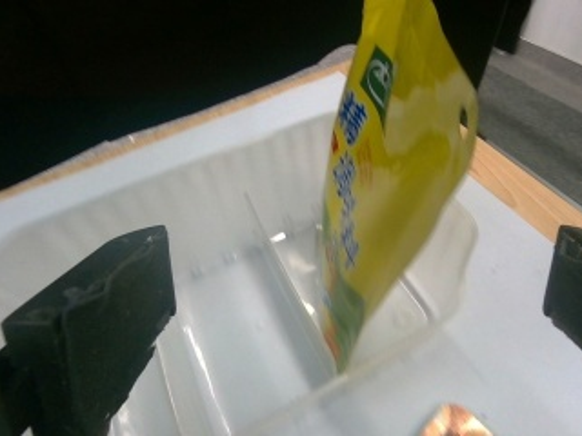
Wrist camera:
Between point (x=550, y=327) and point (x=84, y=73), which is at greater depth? point (x=84, y=73)
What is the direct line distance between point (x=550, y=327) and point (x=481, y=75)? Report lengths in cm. approximately 120.6 centimetres
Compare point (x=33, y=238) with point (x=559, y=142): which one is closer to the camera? point (x=33, y=238)
